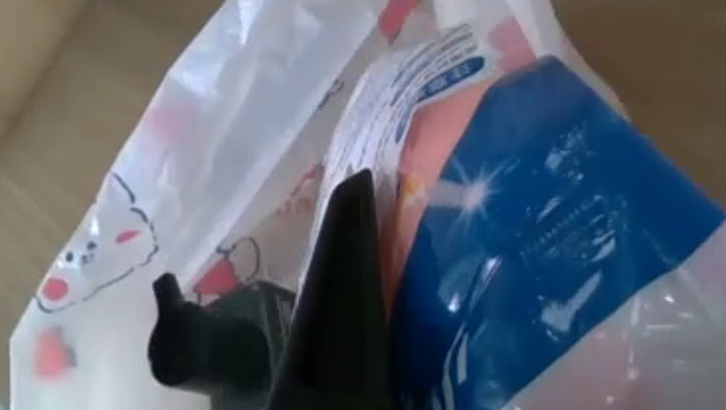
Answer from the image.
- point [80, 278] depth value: 28.1 cm.
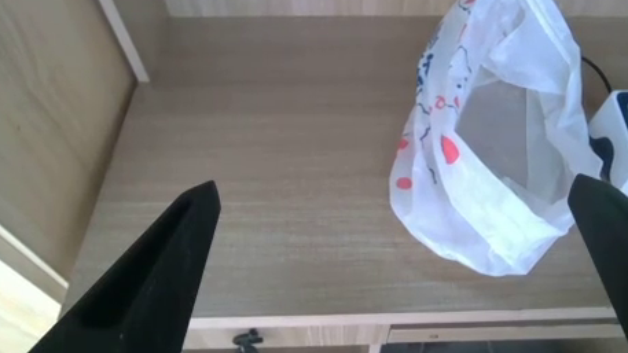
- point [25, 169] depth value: 41.9 cm.
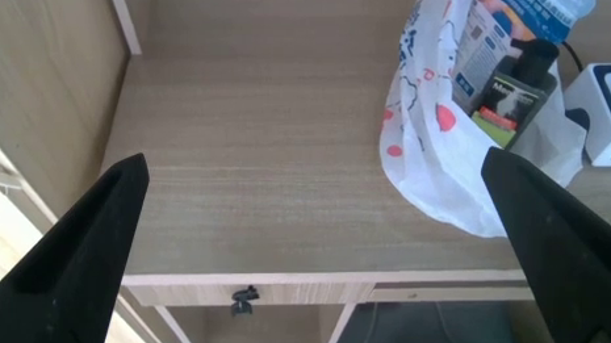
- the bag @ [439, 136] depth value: 42.1 cm.
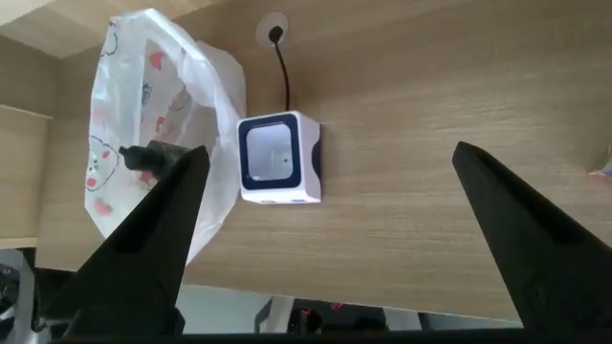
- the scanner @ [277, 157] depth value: 36.6 cm.
